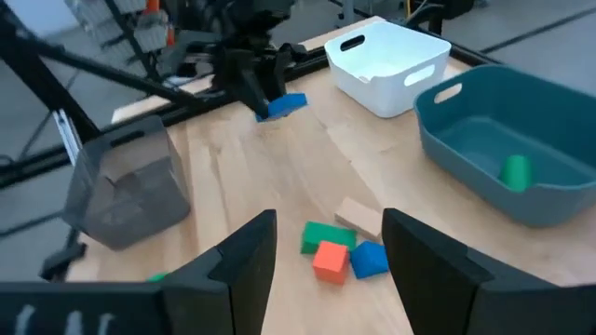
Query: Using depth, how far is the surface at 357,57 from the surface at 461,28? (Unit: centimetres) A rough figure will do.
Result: 238 cm
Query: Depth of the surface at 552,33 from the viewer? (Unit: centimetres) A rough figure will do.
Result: 207 cm
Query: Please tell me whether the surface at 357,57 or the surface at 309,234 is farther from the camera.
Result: the surface at 357,57
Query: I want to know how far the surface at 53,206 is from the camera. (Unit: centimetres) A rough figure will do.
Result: 198 cm
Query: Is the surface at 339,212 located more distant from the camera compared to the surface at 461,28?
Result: no
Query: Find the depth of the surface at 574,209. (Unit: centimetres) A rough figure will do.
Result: 27 cm
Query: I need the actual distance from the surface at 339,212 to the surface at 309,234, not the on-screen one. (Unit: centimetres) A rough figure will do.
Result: 5 cm
